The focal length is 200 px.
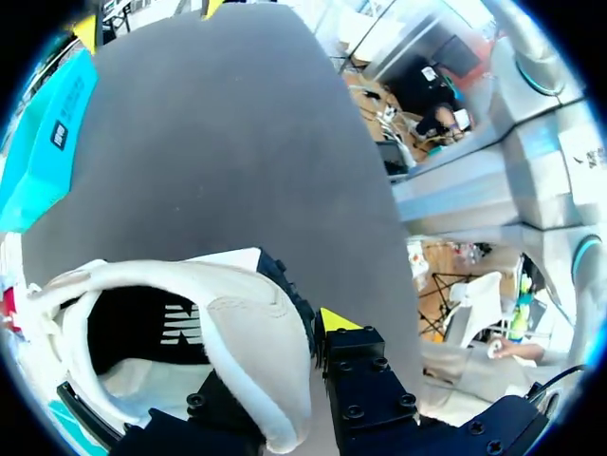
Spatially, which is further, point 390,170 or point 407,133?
point 407,133

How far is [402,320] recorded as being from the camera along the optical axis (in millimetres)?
361

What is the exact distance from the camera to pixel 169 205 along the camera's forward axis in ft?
0.828

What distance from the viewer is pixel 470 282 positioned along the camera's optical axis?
951mm

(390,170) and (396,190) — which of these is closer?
(396,190)

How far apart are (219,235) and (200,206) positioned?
2.05 inches

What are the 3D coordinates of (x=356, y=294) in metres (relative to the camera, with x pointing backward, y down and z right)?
(-0.331, 0.109, 0.095)

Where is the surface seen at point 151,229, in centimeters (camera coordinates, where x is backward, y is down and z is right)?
(-24.0, -0.5, -22.6)

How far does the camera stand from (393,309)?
35.5cm

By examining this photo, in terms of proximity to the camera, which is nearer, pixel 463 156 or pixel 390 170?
pixel 463 156

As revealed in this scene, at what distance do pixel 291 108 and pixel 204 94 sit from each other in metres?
0.174

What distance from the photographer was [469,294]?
980 millimetres

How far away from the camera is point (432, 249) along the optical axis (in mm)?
1432

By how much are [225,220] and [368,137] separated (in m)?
0.328

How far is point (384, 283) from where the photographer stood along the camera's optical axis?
352mm

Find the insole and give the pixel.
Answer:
[156, 328]

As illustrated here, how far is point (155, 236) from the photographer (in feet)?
0.793

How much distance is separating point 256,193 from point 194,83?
280 mm
